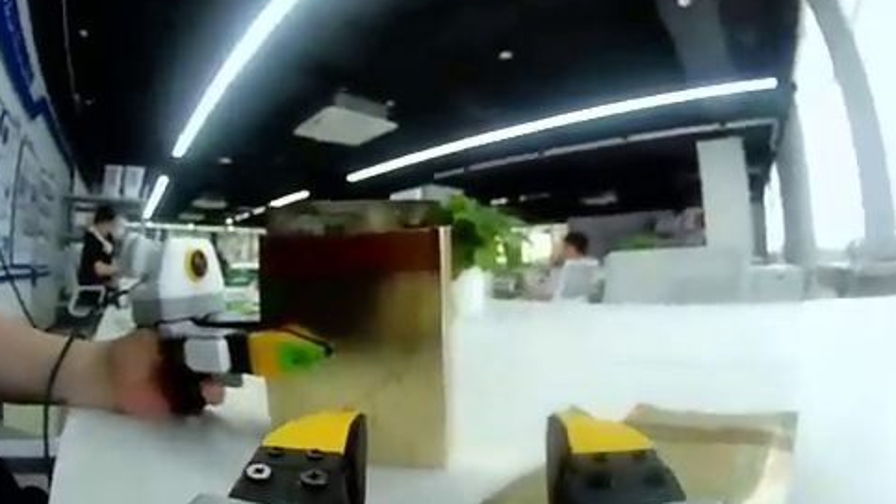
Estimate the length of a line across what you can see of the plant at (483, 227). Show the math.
Actual size ≈ 16.4 cm
Edges: (481, 204), (488, 269)
Apparent size = √((488 - 481)² + (269 - 204)²) = 65 px
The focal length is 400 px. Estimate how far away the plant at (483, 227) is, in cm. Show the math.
Depth = focal length × actual size / apparent size = 400 × 16.4 / 65 = 100.9 cm
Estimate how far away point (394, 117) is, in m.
4.365
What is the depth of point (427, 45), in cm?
319.9
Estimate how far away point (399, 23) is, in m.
2.872
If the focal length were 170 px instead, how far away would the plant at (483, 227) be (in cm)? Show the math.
Depth = focal length × actual size / apparent size = 170 × 16.4 / 65 = 42.9 cm
